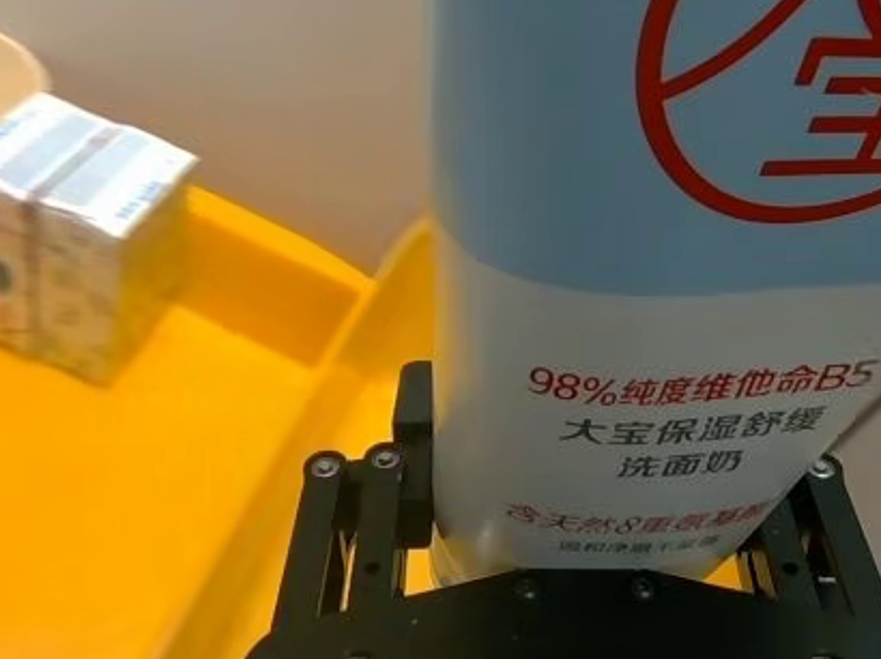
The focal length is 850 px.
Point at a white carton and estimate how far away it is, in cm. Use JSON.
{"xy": [112, 222], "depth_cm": 32.1}
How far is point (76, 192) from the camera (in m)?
0.326
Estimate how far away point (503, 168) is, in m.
0.072
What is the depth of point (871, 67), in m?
0.063
